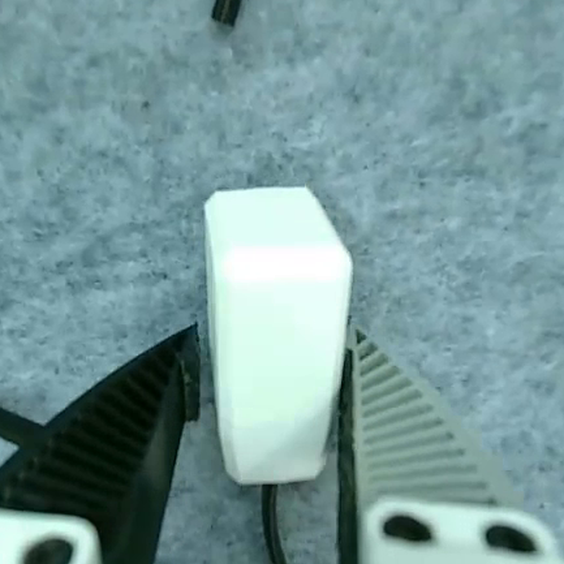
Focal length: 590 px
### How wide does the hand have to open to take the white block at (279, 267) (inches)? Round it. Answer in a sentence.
The span of the white block at (279, 267) from edge to edge is 1 in.

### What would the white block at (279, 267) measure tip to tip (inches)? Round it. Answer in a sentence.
Lengthwise, the white block at (279, 267) comes in at around 2 in.

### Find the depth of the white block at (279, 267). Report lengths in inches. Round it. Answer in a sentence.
The white block at (279, 267) is at a depth of 4 in.

